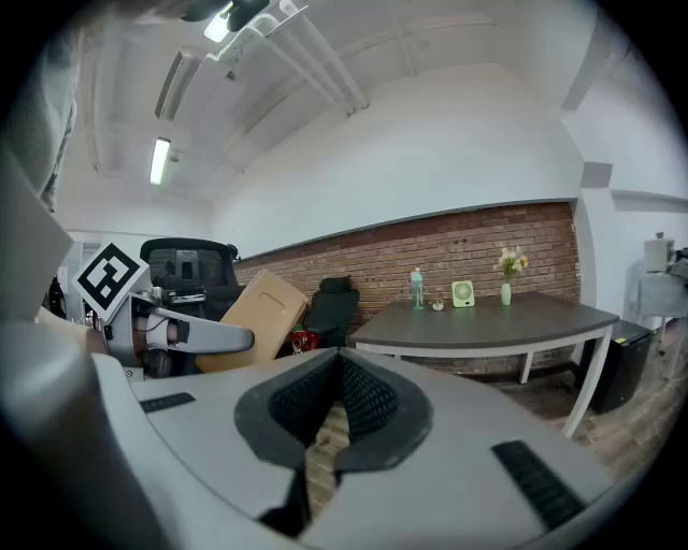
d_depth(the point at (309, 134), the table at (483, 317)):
1.033 meters
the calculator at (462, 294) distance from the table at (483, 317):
0.278 meters
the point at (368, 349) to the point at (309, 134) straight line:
2.358 meters
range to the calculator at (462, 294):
0.893 meters
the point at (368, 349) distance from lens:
0.647 meters
